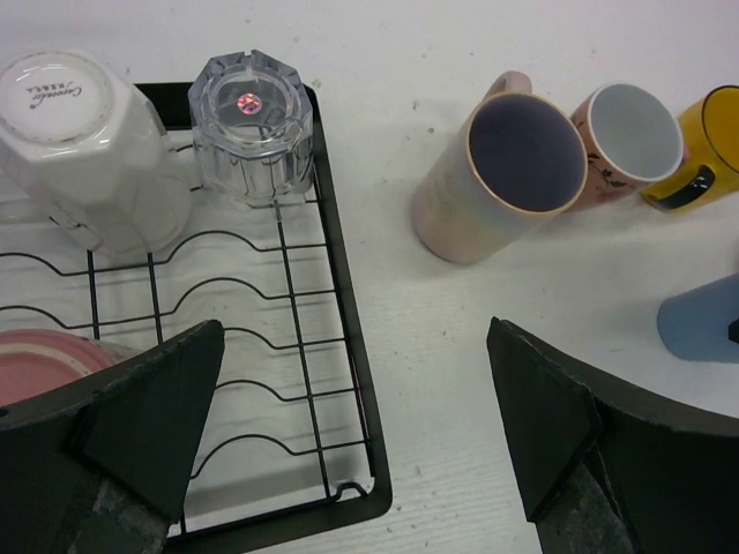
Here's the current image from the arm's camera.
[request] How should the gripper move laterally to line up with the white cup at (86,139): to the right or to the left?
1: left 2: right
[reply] 1
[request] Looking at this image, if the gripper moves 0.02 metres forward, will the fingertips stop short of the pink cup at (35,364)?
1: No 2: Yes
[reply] 1
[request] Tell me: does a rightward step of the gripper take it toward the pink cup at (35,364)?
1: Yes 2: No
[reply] 2
